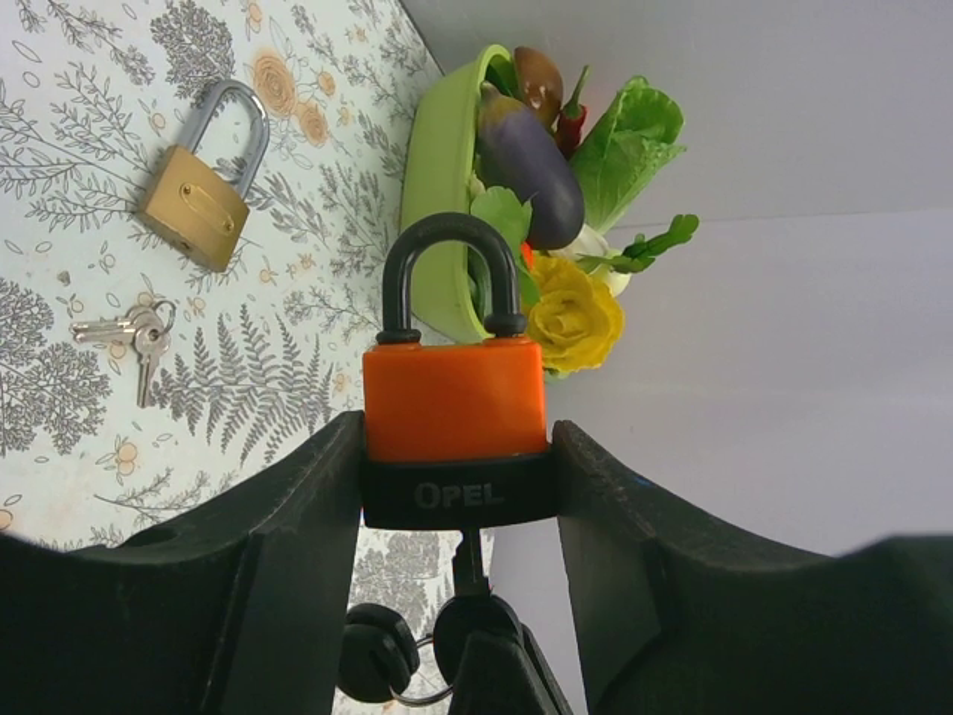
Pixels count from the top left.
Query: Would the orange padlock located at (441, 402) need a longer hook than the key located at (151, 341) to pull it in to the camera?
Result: no
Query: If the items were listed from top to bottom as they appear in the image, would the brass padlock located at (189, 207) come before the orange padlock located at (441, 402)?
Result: yes
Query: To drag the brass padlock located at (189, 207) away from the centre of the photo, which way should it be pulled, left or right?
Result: left
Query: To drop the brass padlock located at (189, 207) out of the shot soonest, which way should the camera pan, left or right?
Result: right
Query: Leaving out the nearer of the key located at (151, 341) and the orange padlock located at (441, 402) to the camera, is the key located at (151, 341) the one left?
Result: yes
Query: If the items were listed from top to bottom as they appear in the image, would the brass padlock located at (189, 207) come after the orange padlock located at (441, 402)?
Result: no
